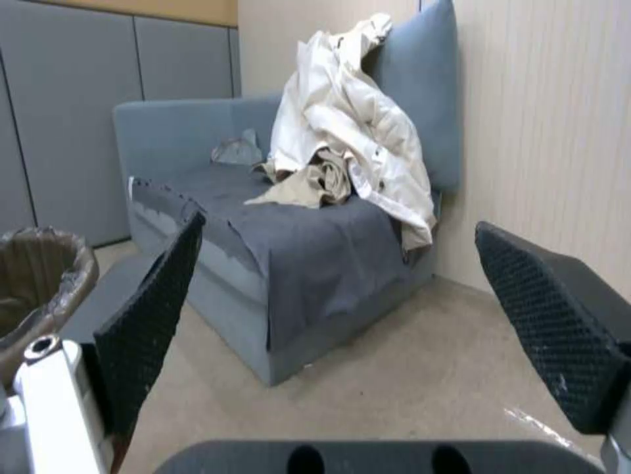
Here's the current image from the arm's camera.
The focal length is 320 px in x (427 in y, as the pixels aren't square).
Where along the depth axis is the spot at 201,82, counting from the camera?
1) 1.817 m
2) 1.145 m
1) 1.817 m

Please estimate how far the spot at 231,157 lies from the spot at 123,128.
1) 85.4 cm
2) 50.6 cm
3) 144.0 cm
2) 50.6 cm

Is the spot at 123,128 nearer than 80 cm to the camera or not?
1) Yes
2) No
2) No

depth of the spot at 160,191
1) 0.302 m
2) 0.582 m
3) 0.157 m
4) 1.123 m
4) 1.123 m

